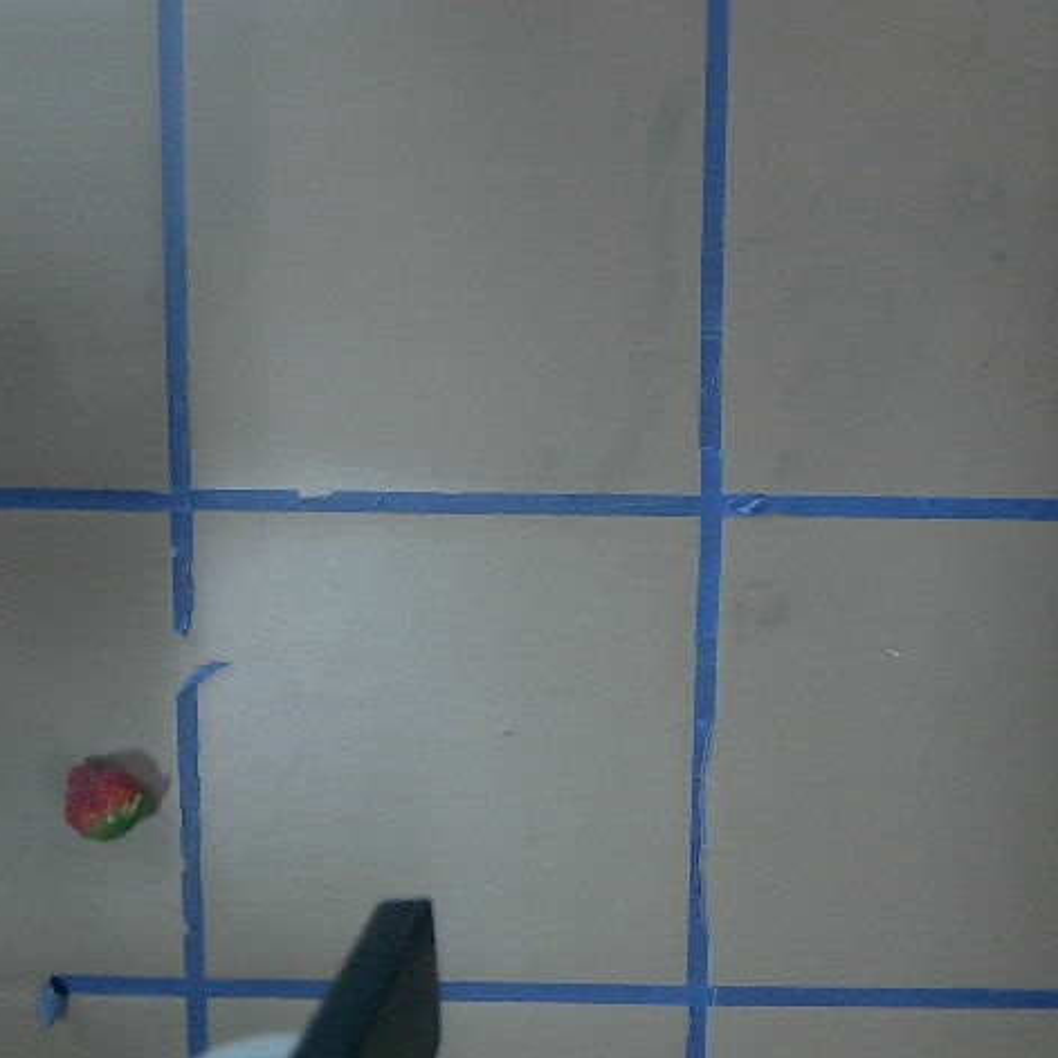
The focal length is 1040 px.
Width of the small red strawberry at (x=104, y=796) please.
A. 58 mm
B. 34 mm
B. 34 mm
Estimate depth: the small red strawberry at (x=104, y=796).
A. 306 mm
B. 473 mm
B. 473 mm
